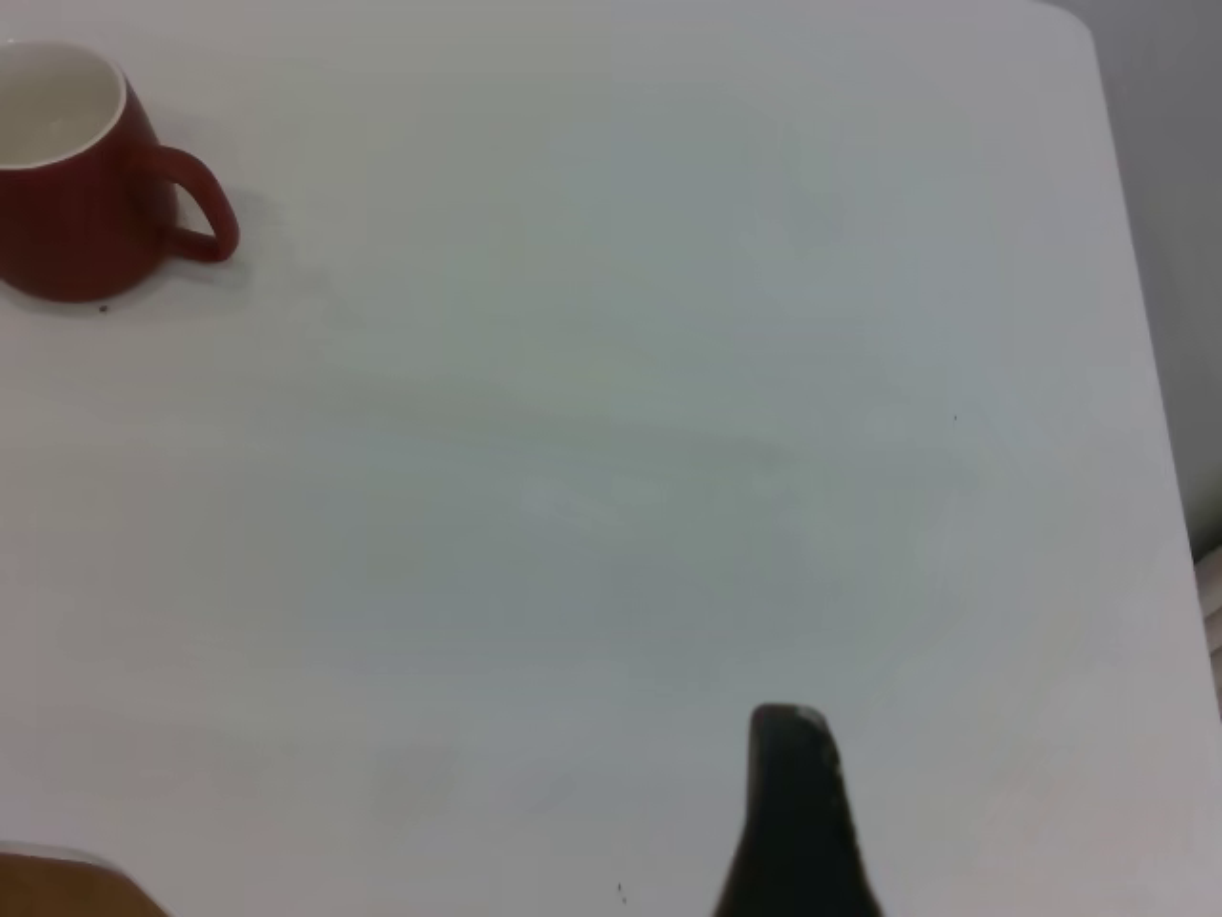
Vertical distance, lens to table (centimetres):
46.7
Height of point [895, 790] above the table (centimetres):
0.0
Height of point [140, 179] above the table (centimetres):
7.1
